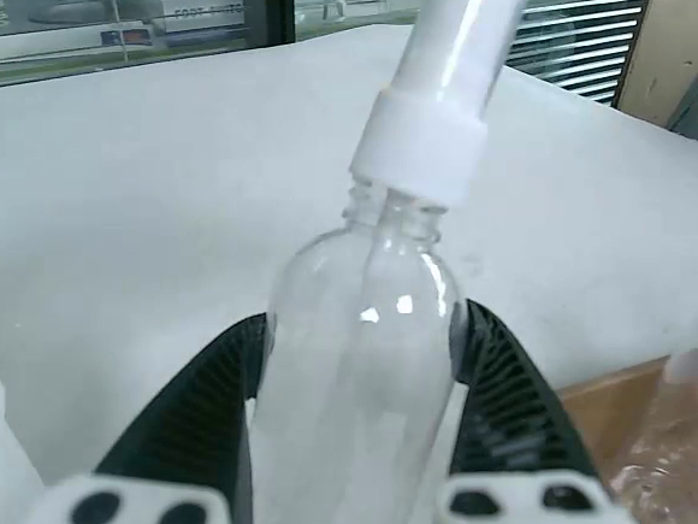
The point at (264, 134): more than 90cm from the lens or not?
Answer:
No
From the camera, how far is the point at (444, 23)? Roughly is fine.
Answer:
Approximately 10cm
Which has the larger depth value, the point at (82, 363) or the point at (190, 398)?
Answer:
The point at (82, 363)
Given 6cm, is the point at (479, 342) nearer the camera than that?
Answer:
No
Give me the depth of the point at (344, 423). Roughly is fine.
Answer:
Approximately 12cm
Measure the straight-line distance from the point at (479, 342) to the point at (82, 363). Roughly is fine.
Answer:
Approximately 20cm
